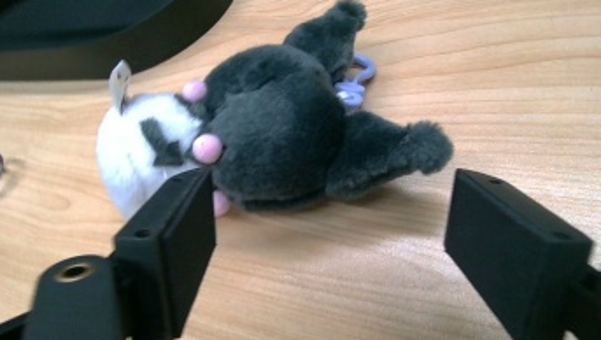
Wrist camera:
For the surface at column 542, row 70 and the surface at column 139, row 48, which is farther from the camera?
the surface at column 139, row 48

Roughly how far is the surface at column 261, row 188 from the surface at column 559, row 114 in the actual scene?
around 0.120 metres

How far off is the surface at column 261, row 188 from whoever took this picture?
around 0.136 metres

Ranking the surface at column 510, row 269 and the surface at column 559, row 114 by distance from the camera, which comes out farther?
the surface at column 559, row 114

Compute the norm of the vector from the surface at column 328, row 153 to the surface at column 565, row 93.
around 0.102 metres

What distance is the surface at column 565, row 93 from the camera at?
around 0.154 metres

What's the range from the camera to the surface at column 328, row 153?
around 0.136 metres

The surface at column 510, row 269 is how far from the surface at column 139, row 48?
around 0.243 metres

